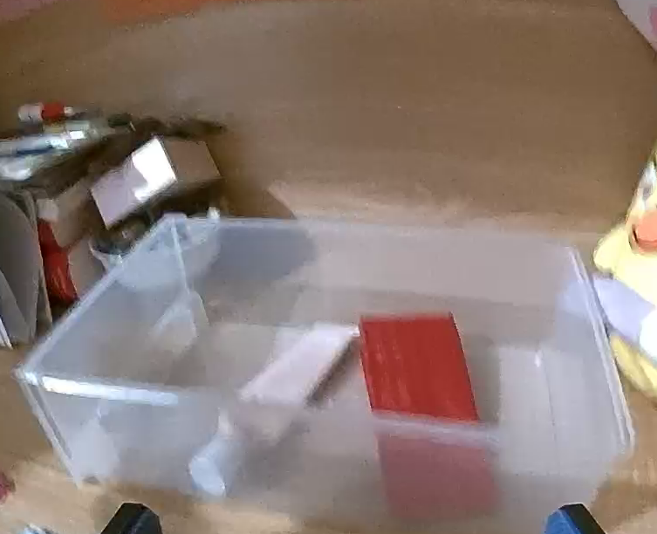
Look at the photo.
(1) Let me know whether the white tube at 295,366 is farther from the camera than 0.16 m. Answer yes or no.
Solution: yes
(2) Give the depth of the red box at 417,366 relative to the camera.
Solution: 0.282 m
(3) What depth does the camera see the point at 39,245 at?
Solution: 0.369 m
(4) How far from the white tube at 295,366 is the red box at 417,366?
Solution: 0.070 m
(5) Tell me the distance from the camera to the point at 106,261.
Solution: 0.368 m
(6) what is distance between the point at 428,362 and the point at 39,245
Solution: 0.295 m
